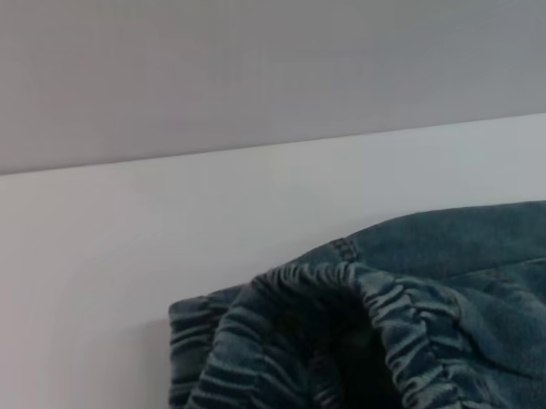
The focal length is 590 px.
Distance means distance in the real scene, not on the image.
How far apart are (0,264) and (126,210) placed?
77 mm

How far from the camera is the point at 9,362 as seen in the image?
11.73 inches

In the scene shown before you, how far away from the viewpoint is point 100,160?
0.383 meters

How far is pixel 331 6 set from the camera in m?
0.332

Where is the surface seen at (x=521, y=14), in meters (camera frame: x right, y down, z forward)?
(0.150, -0.115, 0.364)

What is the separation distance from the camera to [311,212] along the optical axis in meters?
0.371

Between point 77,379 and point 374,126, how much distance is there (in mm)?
248

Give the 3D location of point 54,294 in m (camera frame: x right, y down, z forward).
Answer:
(-0.120, 0.050, 0.324)

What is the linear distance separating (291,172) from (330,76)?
6.7 cm

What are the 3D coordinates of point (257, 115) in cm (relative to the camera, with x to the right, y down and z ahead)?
(-1.0, -5.7, 38.0)

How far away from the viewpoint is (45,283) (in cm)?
32.8

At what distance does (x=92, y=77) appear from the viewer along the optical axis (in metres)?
0.334

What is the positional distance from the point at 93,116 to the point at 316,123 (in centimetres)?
14.3

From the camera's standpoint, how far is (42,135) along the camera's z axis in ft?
1.175

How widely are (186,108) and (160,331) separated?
0.449 ft

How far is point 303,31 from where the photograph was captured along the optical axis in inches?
13.37

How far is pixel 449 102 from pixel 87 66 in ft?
0.775

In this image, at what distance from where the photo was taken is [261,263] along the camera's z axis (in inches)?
13.55
